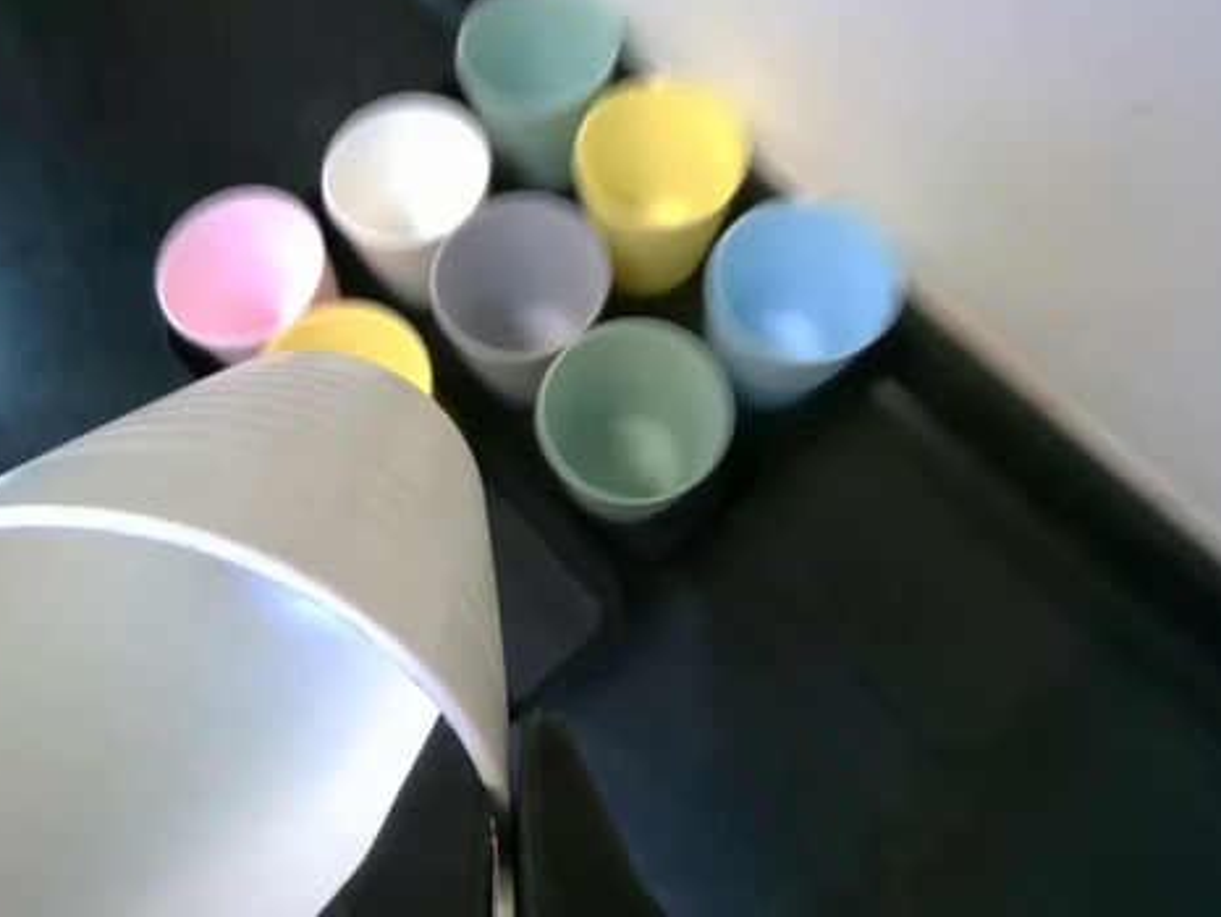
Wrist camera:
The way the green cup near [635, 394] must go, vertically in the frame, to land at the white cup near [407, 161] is up.
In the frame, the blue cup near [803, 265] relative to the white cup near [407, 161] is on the right.
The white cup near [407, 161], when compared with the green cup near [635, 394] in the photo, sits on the left.
